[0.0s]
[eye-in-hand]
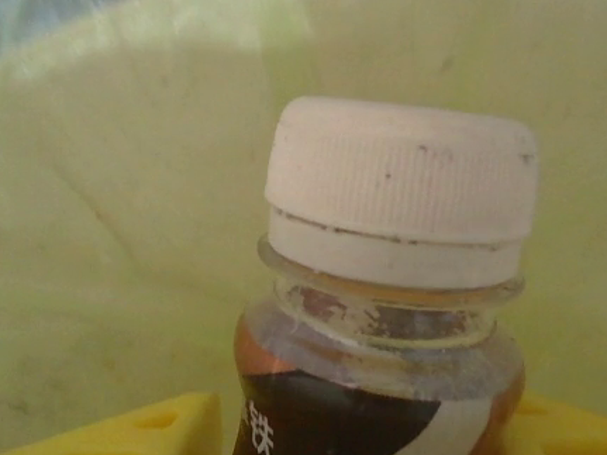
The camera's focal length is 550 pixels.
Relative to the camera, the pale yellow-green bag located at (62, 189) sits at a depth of 14 cm.
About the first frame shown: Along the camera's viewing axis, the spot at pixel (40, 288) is 16 cm out.
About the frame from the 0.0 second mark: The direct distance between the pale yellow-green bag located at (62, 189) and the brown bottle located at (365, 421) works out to 11 cm.
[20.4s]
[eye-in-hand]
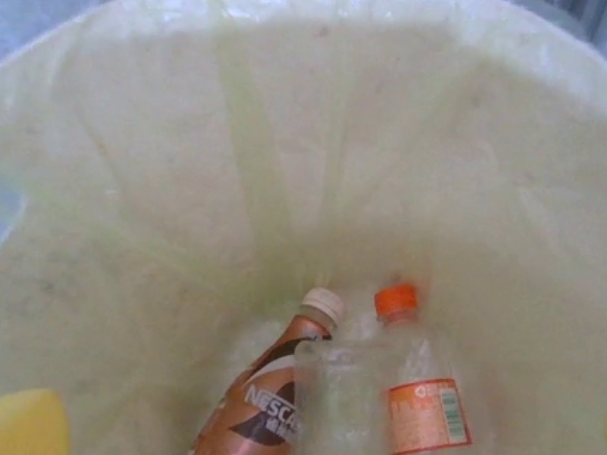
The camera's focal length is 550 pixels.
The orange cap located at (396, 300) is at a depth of 40 cm.
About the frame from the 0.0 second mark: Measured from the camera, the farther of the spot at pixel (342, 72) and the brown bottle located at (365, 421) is the spot at pixel (342, 72).
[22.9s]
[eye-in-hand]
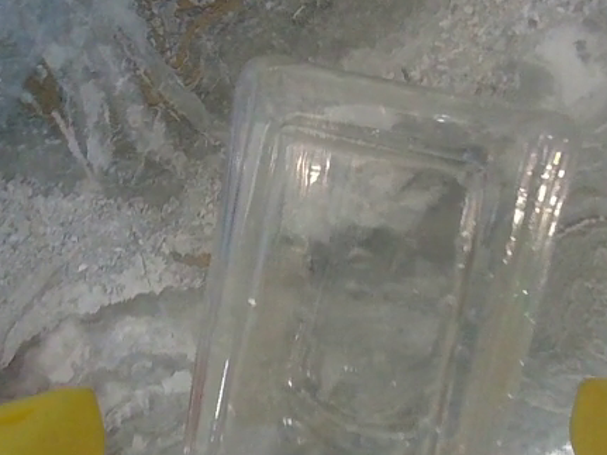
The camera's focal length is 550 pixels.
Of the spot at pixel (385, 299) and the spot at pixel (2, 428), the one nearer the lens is the spot at pixel (2, 428).
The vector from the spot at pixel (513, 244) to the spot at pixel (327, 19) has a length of 7 cm.
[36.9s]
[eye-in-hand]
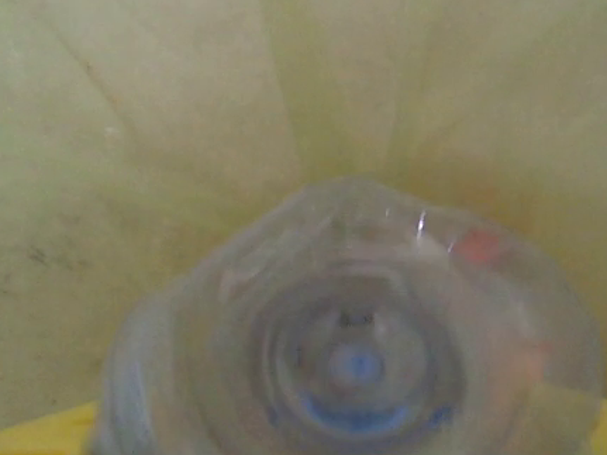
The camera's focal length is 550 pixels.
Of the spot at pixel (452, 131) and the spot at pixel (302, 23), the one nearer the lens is the spot at pixel (302, 23).
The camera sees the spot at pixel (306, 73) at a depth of 21 cm.
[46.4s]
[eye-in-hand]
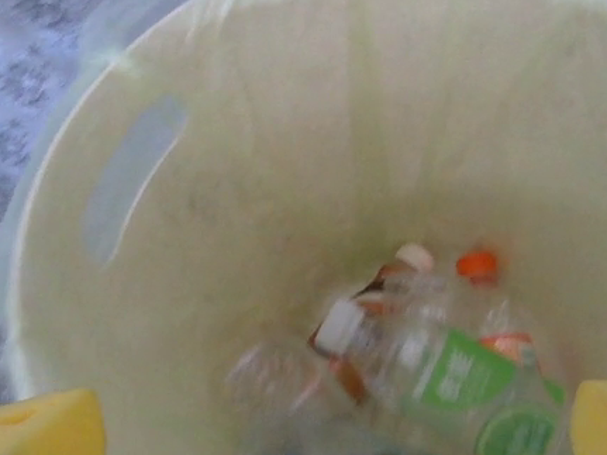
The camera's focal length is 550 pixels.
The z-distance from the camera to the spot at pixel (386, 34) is 28 cm.
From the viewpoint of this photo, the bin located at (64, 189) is 21 cm away.
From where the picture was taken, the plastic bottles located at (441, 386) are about 30 cm away.
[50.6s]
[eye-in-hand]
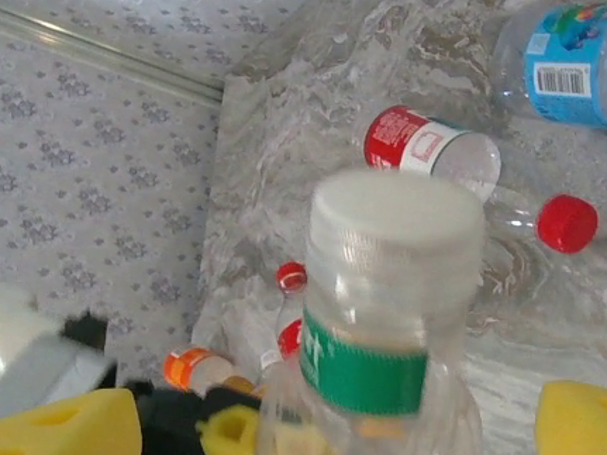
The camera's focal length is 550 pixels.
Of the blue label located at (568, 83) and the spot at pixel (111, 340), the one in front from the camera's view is the blue label located at (568, 83).
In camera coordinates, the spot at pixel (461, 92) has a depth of 45 cm.
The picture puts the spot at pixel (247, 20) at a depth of 79 cm.
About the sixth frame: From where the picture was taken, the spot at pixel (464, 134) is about 37 cm away.
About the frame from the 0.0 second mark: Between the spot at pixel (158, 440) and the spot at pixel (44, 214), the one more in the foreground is the spot at pixel (158, 440).
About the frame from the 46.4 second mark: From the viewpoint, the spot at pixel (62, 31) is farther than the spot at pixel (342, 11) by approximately 15 cm.
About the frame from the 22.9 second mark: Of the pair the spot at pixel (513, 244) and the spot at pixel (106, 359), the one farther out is the spot at pixel (106, 359).
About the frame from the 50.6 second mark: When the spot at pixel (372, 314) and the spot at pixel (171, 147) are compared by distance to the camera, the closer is the spot at pixel (372, 314).
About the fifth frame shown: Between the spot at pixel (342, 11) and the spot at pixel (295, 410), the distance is 21 cm.
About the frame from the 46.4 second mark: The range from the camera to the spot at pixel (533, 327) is 40 cm.
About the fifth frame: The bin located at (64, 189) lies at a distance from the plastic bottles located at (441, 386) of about 22 cm.
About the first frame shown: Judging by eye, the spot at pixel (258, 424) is 7 cm from the camera.
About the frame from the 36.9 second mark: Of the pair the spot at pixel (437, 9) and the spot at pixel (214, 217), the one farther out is the spot at pixel (214, 217).
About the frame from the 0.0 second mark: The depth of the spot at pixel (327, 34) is 13 cm.
